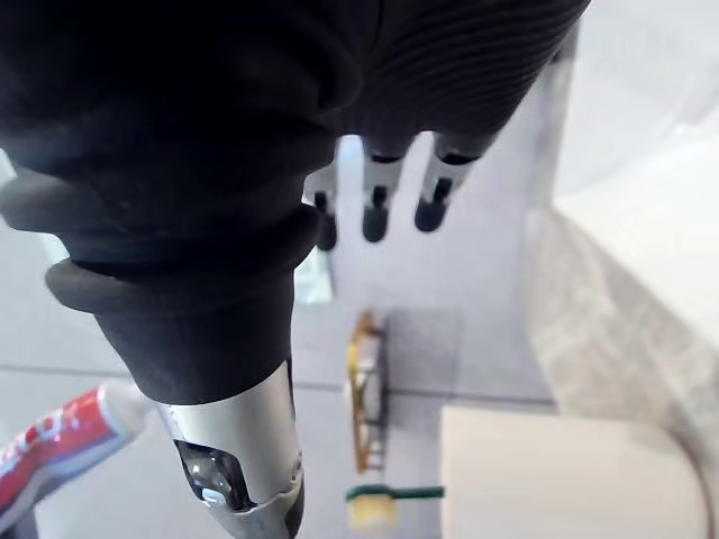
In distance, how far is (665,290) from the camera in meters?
0.185

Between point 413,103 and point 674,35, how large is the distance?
0.322 meters

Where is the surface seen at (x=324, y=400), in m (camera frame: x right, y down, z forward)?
(-0.057, 0.246, 0.699)

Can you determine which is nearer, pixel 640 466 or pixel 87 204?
pixel 87 204

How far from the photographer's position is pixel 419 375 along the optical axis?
62.0cm

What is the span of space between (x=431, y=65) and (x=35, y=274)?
0.950 m

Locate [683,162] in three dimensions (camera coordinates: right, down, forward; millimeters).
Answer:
(242, -87, 243)

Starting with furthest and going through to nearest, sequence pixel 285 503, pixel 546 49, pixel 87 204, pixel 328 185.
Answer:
pixel 328 185
pixel 285 503
pixel 546 49
pixel 87 204

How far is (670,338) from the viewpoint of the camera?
163 millimetres

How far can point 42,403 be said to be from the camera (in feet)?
2.933

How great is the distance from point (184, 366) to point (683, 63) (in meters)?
0.387

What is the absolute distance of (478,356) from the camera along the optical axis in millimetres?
572

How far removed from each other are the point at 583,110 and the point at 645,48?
5.6cm

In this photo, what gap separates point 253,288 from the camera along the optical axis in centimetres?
6.0

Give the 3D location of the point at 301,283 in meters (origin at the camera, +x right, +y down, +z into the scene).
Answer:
(-0.087, 0.003, 0.587)

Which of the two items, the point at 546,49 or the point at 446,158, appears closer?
the point at 546,49

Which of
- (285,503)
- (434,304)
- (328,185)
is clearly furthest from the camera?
(434,304)

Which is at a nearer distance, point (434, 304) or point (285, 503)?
point (285, 503)

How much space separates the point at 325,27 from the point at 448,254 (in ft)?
1.610

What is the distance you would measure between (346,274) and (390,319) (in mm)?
110

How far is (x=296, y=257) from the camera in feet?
0.211

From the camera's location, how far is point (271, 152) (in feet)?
0.157

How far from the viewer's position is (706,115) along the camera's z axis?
23.3 cm
